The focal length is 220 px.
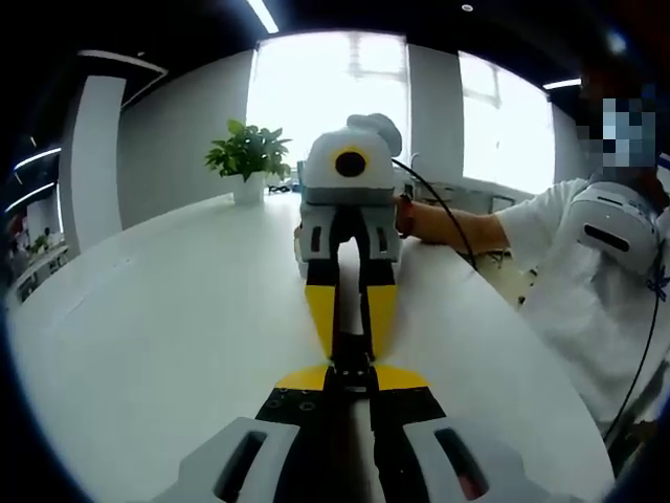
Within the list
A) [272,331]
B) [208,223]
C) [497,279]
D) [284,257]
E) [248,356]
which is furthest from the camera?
[497,279]

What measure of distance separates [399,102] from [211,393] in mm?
2607

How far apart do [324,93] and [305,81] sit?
10.96 inches

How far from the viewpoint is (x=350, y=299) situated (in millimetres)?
195

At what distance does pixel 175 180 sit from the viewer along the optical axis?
2.015 m

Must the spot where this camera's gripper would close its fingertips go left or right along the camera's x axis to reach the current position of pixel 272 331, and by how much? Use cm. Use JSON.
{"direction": "left", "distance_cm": 5.0}

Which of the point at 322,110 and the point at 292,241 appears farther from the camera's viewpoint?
the point at 322,110

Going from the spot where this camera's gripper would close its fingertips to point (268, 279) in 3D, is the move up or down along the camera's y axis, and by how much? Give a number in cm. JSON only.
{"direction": "up", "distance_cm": 3.3}

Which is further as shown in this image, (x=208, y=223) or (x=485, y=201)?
(x=485, y=201)

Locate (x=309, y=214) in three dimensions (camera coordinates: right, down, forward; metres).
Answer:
(-0.028, -0.039, 0.171)

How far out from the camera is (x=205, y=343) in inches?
5.11

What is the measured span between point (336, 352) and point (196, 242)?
0.373m

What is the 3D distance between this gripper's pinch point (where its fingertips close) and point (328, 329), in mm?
16

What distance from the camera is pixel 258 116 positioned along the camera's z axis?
1.910 meters

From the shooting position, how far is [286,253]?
0.300 metres

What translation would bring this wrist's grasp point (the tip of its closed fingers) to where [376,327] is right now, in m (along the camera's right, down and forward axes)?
(0.023, -0.009, 0.014)

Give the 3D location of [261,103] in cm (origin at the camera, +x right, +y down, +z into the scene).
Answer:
(-92.5, -176.3, 184.5)

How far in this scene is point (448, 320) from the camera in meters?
0.162

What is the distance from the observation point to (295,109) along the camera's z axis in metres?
1.904

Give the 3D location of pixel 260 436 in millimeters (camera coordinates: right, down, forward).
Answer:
(-26, 53, 49)

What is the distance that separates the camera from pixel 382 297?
0.147m

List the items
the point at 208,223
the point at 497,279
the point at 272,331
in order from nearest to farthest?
1. the point at 272,331
2. the point at 208,223
3. the point at 497,279

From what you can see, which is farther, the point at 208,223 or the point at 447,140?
the point at 447,140

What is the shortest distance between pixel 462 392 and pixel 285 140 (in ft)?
3.142

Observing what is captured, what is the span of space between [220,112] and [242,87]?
379 mm

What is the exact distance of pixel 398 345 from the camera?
13.9 centimetres

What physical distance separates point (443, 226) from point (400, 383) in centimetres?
29.1
